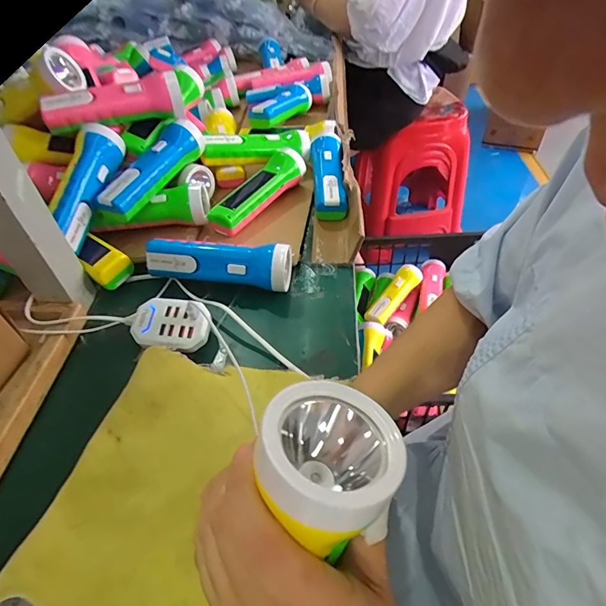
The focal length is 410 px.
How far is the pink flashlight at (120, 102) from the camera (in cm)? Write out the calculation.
Edge pixels: (40, 113), (181, 93)
Real size ≈ 17.2 cm
Size in pixels = √((181 − 40)² + (113 − 93)²) = 142 px
Depth = focal length × real size / size in pixels = 410 × 17.2 / 142 = 49.7 cm
